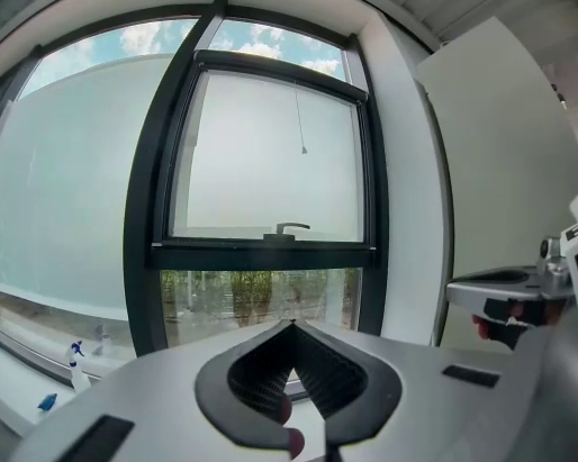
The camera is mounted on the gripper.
Along the viewing direction, how far away is pixel <306, 178>? In cm, please. Number only. 69.8
What distance is pixel <443, 209> from the camera at? In cm, please. Number only. 44.6
what depth is pixel <179, 141> at
In cm, please. Number only. 50.5
